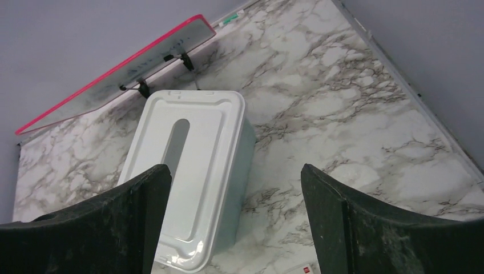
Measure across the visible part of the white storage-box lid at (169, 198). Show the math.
True size ≈ 28.4 cm
Opposite edges: (155, 258), (195, 91)
Size in pixels = √((195 − 155)² + (258 − 91)²) = 172 px
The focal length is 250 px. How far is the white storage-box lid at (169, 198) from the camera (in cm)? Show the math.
Depth = focal length × true size ÷ size in pixels = 250 × 28.4 ÷ 172 = 41.3 cm
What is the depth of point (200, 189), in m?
0.379
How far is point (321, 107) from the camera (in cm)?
51.8
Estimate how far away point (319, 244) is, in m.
0.116
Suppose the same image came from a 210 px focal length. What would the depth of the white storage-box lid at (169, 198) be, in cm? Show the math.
Depth = focal length × true size ÷ size in pixels = 210 × 28.4 ÷ 172 = 34.7 cm
